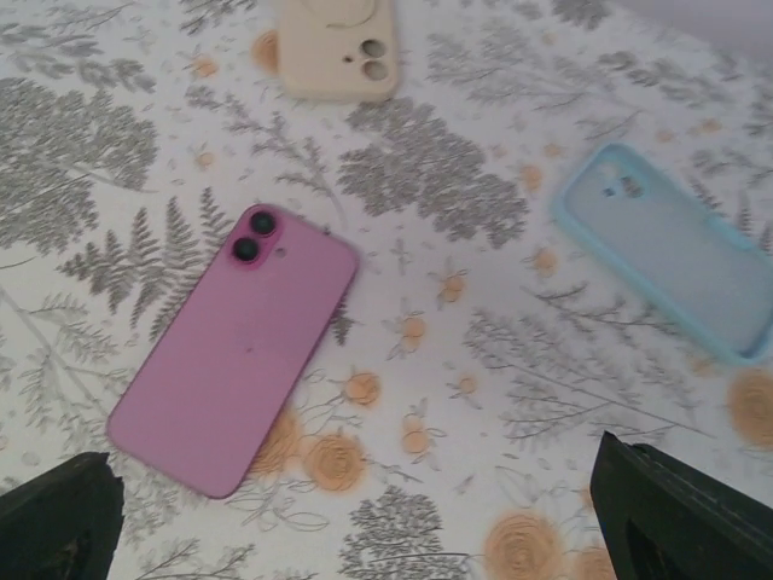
The beige empty case at (x=338, y=45) is the target. Which way does the light blue empty case at (x=672, y=248) have to move in the image to reach it, right or left?
left
Which way, up or down in the image, would the beige empty case at (x=338, y=45) have to slide to end up at the light blue empty case at (x=672, y=248)?
down
